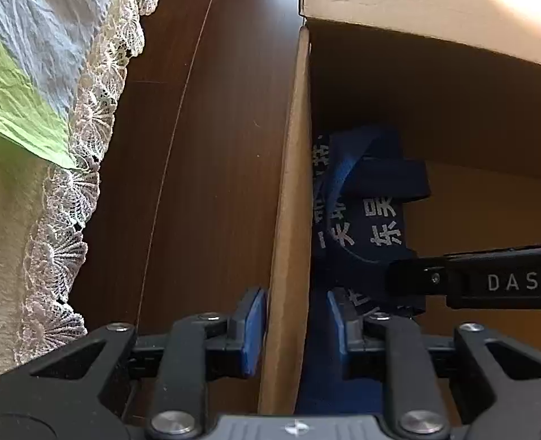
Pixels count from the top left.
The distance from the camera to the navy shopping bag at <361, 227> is 23 cm.
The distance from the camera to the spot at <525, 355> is 8 cm.
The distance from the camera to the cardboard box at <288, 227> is 15 cm.
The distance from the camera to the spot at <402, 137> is 26 cm.
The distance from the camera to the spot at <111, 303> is 42 cm.
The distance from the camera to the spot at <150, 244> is 44 cm.
